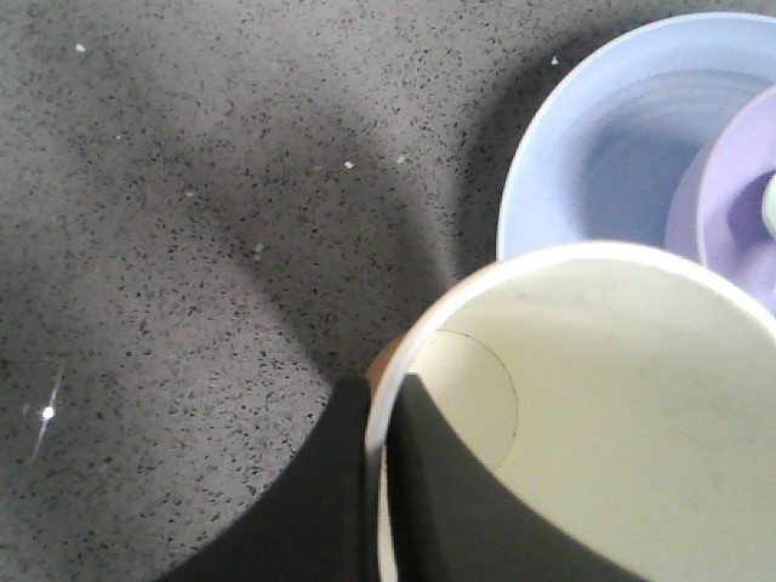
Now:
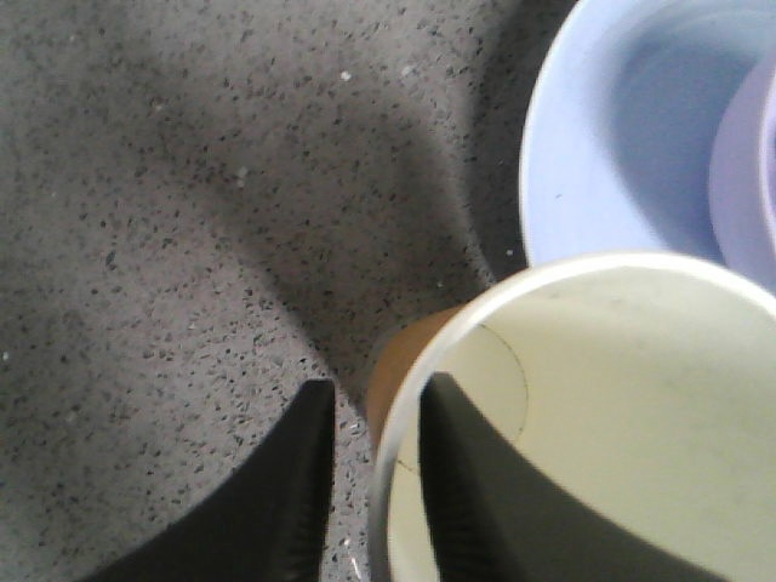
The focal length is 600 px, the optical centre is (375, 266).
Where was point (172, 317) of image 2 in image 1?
[195, 376]
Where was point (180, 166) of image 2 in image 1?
[206, 244]
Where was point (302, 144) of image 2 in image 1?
[311, 223]
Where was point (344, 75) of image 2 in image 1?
[348, 164]
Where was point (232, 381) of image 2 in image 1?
[246, 434]
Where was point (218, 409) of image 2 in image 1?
[234, 460]
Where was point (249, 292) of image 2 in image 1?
[263, 354]
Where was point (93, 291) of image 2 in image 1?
[128, 353]
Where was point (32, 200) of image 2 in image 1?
[78, 275]
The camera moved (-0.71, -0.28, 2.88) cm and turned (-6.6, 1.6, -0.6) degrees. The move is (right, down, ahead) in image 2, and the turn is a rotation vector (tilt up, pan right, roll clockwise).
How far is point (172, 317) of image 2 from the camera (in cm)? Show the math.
Match in image 1: (195, 376)
Lens distortion: small
With the camera's turn undone = (195, 376) rotated by (6.6, -1.6, 0.6) degrees = (178, 304)
Shift in y = 304 - 317 = -13 px
Pixels from centre = 304 - 266 = 38 px
Depth = (focal length × move down - pixels from centre × move ahead) / shift = (600 × (-0.28) - 38 × 2.88) / (-13) = (-168 - 109.44) / (-13) = -277.44 / (-13) = 21.3 cm
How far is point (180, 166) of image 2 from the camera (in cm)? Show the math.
Match in image 1: (206, 244)
Lens distortion: small
With the camera's turn undone = (206, 244) rotated by (6.6, -1.6, 0.6) degrees = (186, 172)
Shift in x = 186 - 180 = 6 px, too small to triangulate
Depth by eye ≈ 22.0 cm
